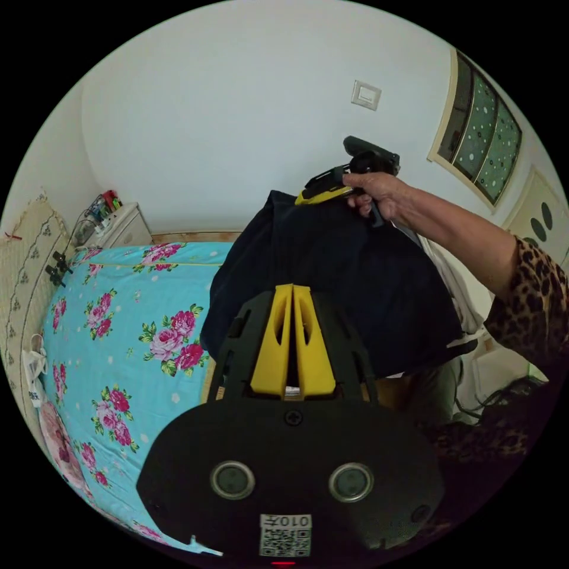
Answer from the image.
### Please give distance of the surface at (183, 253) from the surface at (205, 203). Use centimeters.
roughly 75.2 cm

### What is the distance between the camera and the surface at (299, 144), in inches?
roughly 34.6 in

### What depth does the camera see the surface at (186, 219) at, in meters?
roughly 1.295 m

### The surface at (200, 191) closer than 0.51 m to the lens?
no

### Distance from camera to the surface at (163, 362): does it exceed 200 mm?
yes

